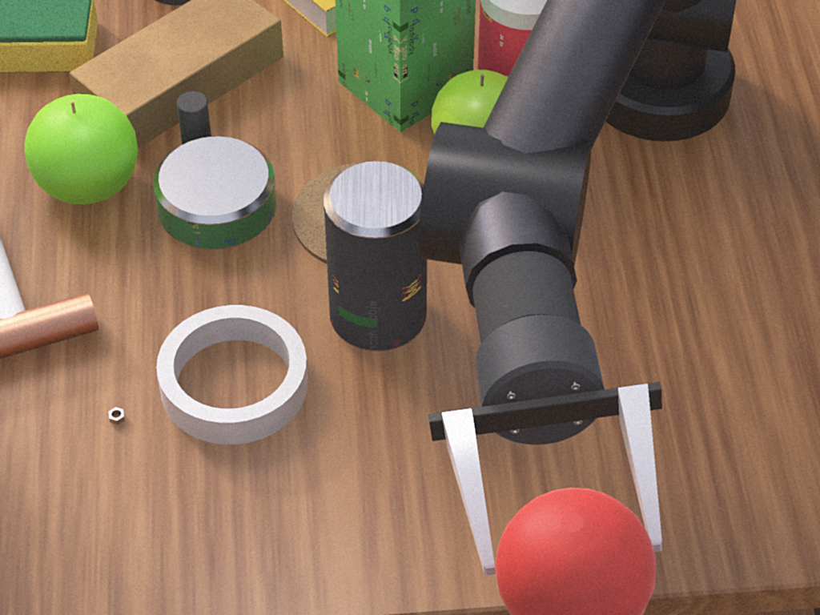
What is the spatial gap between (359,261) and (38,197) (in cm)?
29.2

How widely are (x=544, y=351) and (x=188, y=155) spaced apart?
438mm

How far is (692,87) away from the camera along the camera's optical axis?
4.470ft

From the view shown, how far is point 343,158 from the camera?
1365 millimetres

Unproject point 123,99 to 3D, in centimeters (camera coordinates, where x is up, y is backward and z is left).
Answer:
(15.1, -134.9, 20.8)

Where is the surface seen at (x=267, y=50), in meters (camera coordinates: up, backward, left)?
(0.196, -1.415, 0.108)

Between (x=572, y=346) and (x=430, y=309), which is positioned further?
(x=430, y=309)

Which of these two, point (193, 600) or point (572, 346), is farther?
point (193, 600)

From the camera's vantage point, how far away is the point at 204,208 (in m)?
1.28

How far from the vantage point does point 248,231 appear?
1.30 metres

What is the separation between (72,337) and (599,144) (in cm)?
41.3

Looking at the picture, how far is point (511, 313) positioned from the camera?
99.8 centimetres

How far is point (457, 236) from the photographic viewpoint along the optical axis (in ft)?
3.51

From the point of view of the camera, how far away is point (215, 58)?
1377 millimetres

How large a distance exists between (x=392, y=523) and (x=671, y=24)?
41.0 centimetres

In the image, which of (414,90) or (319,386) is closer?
(319,386)

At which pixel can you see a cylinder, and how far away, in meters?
(193, 116), 1.332 meters

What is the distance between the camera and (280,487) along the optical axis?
1.18 metres
